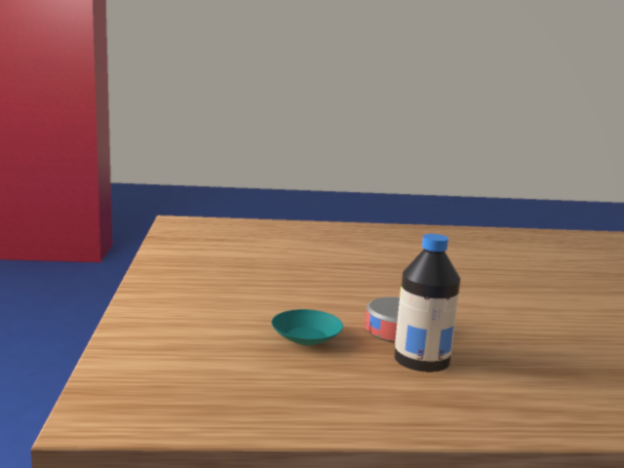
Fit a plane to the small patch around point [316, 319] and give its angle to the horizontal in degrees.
40 degrees
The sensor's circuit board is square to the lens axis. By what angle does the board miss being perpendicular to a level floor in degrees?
16 degrees
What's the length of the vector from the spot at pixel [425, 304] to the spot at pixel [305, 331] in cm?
18.0 cm
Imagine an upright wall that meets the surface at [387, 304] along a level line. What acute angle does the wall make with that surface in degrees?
90 degrees
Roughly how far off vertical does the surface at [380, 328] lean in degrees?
0 degrees
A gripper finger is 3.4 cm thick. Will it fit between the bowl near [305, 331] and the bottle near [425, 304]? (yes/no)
Yes
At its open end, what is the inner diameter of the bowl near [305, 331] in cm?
9.2 cm
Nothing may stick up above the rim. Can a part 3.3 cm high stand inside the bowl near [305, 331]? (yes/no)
No
